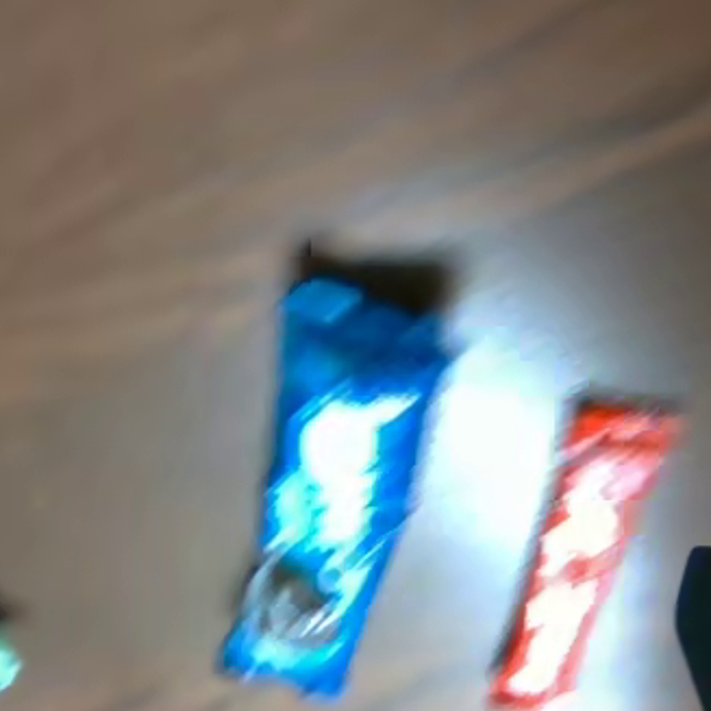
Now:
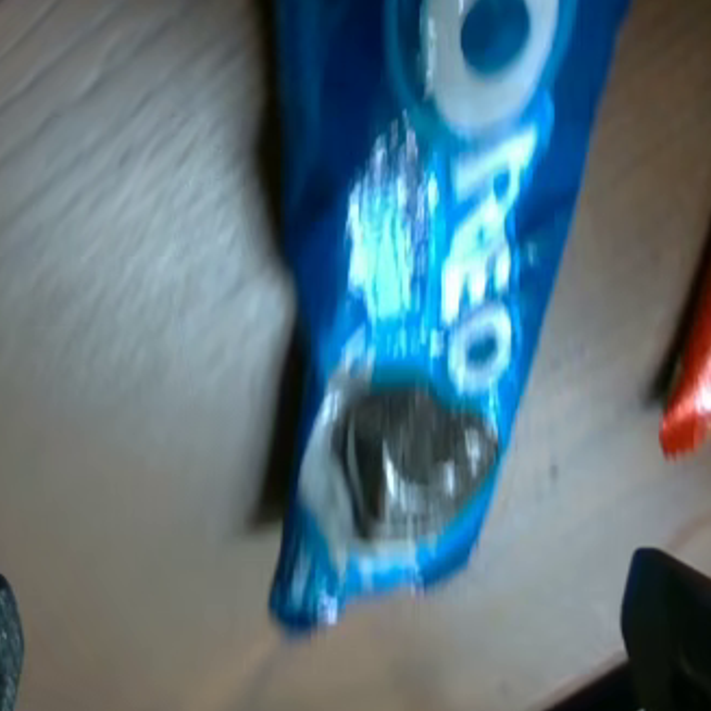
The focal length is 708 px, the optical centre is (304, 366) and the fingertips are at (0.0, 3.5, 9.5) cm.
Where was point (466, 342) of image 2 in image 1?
[327, 568]
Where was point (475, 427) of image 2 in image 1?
[323, 608]
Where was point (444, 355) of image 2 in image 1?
[316, 567]
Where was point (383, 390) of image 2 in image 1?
[284, 566]
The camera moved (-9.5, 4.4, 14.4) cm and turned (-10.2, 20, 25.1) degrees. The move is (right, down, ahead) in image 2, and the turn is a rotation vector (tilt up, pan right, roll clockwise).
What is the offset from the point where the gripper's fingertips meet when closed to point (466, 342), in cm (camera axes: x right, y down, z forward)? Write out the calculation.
In image 1: (327, 568)
Lens distortion: small
Without the rotation = (327, 568) rotated by (10.2, -20, -25.1) degrees = (142, 469)
Parallax in x = 142 - 466 = -324 px
Pixels from centre = 142 - 304 = -162 px
Depth = (focal length × move right - pixels from centre × move ahead) / parallax = (708 × (-9.5) - (-162) × 14.4) / (-324) = (-6726 - (-2332.8)) / (-324) = -4393.2 / (-324) = 13.6 cm
Right of the camera = (x - centre x) × depth / focal length = (466 - 304) × 13.6 / 708 = 3.1 cm
Down from the camera = (y - centre y) × depth / focal length = (342 - 366) × 13.6 / 708 = -0.5 cm
From the fingertips = (right, down, depth) - fingertips = (3.1, -0.5, 13.6) - (0.0, 3.5, 9.5) = (3.1, -4.0, 4.1) cm
Between the fingers? no
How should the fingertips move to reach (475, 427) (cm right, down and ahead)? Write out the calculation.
In image 1: (323, 608)
Lens distortion: small
Without the rotation = (323, 608) rotated by (10.2, -20, -25.1) degrees = (155, 505)
Parallax in x = 155 - 475 = -320 px
Pixels from centre = 155 - 304 = -149 px
Depth = (focal length × move right - pixels from centre × move ahead) / parallax = (708 × (-9.5) - (-149) × 14.4) / (-320) = (-6726 - (-2145.6)) / (-320) = -4580.4 / (-320) = 14.3 cm
Right of the camera = (x - centre x) × depth / focal length = (475 - 304) × 14.3 / 708 = 3.5 cm
Down from the camera = (y - centre y) × depth / focal length = (427 - 366) × 14.3 / 708 = 1.2 cm
From the fingertips = (right, down, depth) - fingertips = (3.5, 1.2, 14.3) - (0.0, 3.5, 9.5) = (3.5, -2.3, 4.8) cm
Between the fingers? no
